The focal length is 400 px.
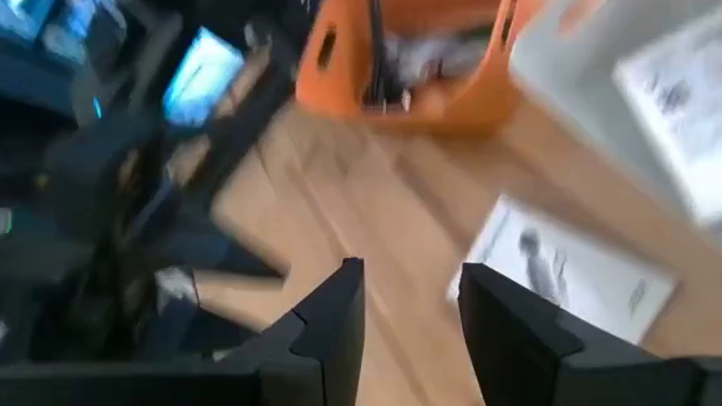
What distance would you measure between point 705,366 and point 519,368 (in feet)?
0.12

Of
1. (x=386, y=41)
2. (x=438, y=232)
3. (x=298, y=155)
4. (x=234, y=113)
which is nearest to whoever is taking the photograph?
(x=438, y=232)

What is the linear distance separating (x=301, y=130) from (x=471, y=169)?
246 mm

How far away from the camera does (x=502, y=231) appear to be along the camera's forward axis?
27.3 centimetres

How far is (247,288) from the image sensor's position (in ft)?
1.55

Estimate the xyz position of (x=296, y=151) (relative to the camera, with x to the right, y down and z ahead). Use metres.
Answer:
(-0.076, -0.062, 0.490)

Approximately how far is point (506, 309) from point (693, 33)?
257mm

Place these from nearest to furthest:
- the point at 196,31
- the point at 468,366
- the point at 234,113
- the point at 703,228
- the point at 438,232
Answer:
the point at 703,228
the point at 468,366
the point at 438,232
the point at 234,113
the point at 196,31

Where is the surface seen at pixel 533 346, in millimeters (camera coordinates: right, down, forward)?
(28, 23, 64)

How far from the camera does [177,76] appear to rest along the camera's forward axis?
31.16 inches

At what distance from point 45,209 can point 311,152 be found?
312mm

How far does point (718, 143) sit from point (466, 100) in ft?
0.46

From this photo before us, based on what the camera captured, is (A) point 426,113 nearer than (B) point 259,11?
Yes

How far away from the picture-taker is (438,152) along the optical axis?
34.9 cm

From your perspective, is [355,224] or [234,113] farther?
[234,113]

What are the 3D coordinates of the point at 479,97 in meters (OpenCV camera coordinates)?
(0.083, -0.073, 0.276)

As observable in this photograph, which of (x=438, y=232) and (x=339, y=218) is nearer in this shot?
(x=438, y=232)

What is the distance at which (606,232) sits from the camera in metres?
0.24

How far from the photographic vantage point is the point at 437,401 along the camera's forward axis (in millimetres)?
283

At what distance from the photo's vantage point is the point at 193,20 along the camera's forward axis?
767 millimetres

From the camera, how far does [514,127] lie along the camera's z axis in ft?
1.01

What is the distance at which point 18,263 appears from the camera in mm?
152

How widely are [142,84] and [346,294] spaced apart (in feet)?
2.76
